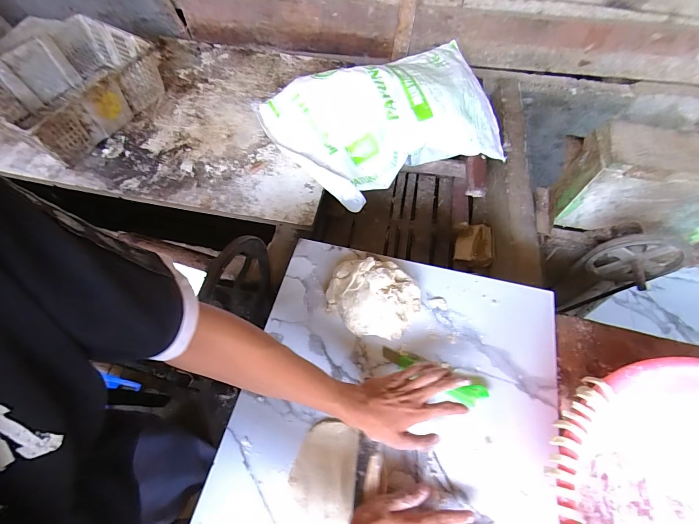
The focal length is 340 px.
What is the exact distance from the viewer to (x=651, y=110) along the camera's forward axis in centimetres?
135.1

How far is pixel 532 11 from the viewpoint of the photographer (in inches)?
46.54

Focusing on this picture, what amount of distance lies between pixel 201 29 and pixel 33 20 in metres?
0.69

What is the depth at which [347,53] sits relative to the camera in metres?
1.32

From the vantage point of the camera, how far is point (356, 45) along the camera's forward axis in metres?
1.28

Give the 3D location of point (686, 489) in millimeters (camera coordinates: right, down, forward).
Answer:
(480, 324, 482)

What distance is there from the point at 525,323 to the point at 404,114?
620 millimetres

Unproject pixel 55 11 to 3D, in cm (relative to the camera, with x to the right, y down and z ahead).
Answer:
(-113.1, -96.3, 130.3)

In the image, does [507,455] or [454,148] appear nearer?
[507,455]

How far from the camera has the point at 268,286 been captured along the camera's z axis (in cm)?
90.8

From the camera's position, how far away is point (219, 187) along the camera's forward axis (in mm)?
998

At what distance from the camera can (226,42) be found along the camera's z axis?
1308mm

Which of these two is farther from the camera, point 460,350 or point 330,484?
point 460,350

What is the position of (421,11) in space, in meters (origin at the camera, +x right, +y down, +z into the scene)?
(0.254, -0.882, 1.193)

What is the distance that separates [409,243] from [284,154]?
19.15 inches

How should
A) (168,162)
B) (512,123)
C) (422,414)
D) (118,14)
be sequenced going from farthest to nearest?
(118,14), (512,123), (168,162), (422,414)

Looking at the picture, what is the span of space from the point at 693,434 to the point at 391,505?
47.0 cm

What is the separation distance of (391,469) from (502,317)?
31.0 centimetres

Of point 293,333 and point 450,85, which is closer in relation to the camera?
point 293,333

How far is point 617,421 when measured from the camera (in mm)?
515

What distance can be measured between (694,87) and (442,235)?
3.962 ft

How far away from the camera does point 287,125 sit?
99.0cm

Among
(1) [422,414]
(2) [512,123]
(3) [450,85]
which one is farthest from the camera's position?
(2) [512,123]
